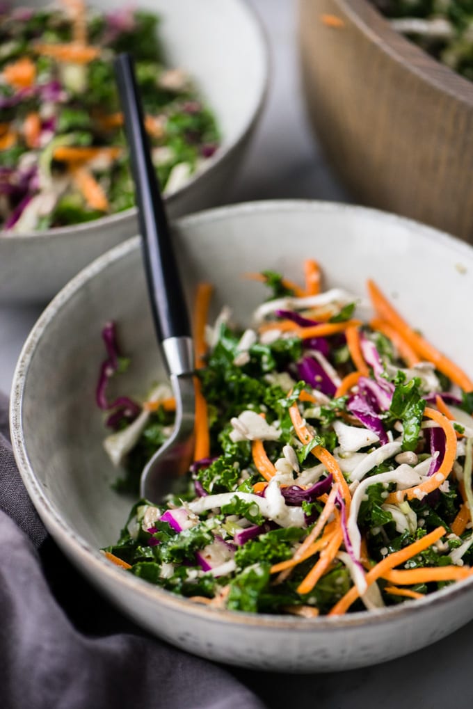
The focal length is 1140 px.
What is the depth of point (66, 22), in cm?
54.5
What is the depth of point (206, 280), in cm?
44.0
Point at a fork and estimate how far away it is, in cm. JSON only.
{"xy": [161, 294], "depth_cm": 40.3}
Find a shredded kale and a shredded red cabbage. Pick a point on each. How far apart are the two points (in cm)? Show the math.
Shredded kale: pixel (408, 410), depth: about 36.8 cm
Shredded red cabbage: pixel (306, 493), depth: about 34.9 cm
Gap across the image: about 4.2 cm
Depth gap = 36.8 - 34.9 = 1.9 cm
Straight-line distance = sqrt(gap across the image^2 + depth gap^2) = sqrt(4.2^2 + 1.9^2) = 4.6 cm
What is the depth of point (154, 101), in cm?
53.4
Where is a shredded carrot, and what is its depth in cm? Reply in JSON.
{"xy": [199, 364], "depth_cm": 41.9}
